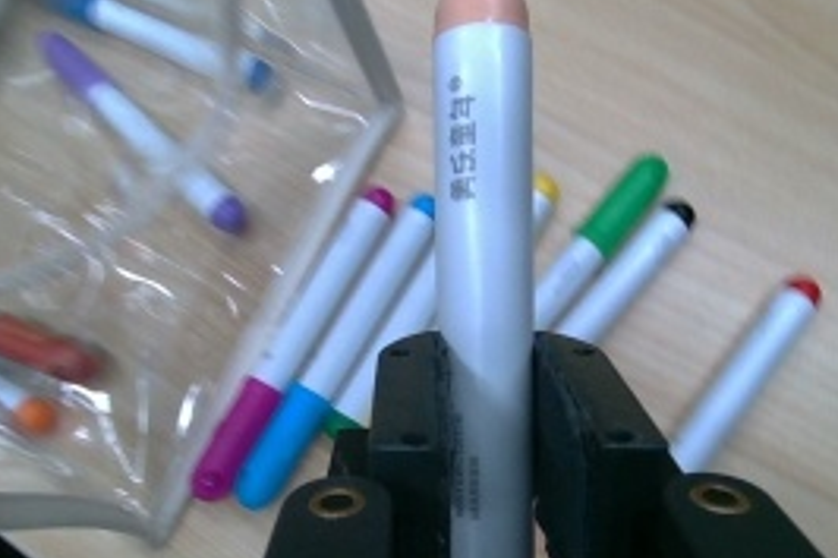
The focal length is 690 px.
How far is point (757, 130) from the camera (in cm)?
27.9
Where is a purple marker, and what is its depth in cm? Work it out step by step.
Pixel: (297, 335)
Edges: (202, 496), (381, 191)
Size in the image = sqrt((381 - 202)^2 + (496 - 191)^2) = 354 px
Actual size: about 13.2 cm
Distance from the camera = focal length * actual size / size in the image = 690 * 13.2 / 354 = 25.7 cm
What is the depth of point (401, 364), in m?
0.102
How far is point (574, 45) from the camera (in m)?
0.295
